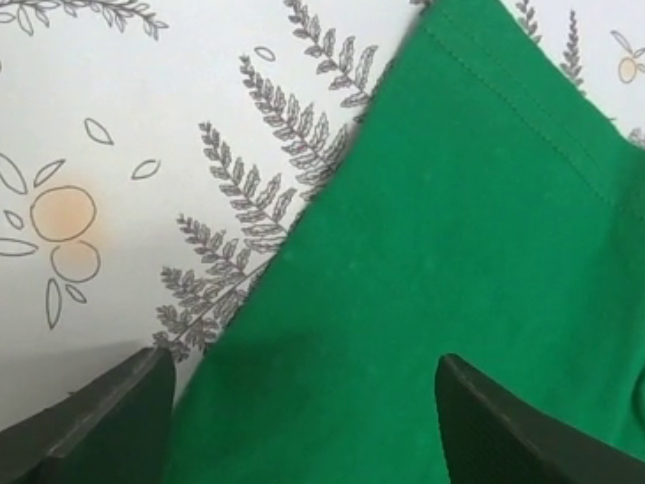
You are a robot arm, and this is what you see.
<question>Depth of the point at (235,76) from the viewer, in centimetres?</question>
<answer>15.5</answer>
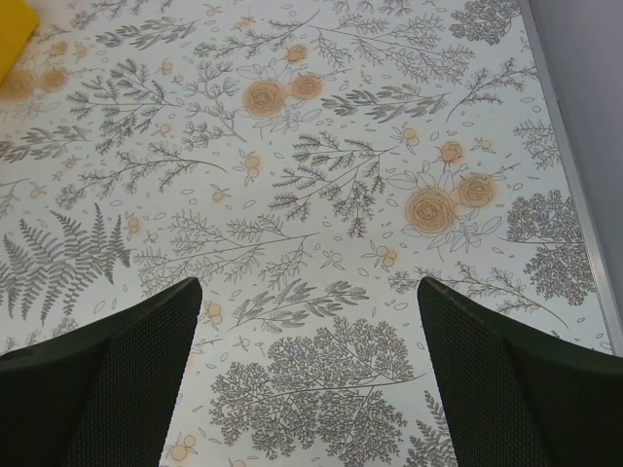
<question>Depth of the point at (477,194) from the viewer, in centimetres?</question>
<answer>31.0</answer>
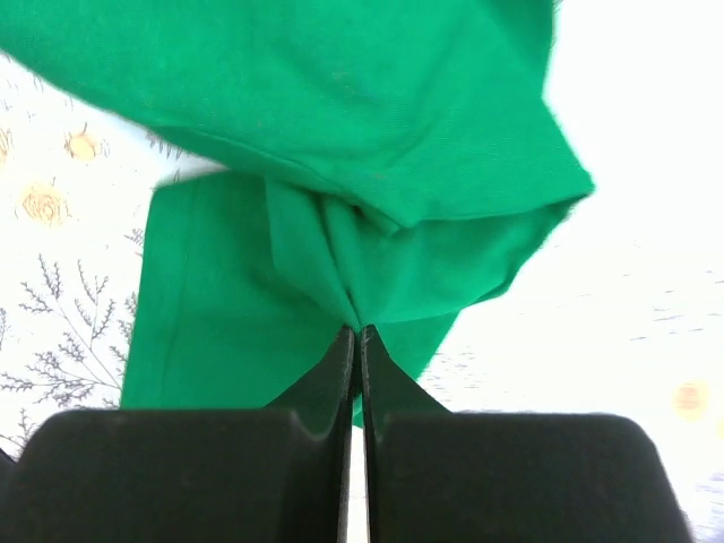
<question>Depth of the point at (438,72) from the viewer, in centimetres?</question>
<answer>21.3</answer>
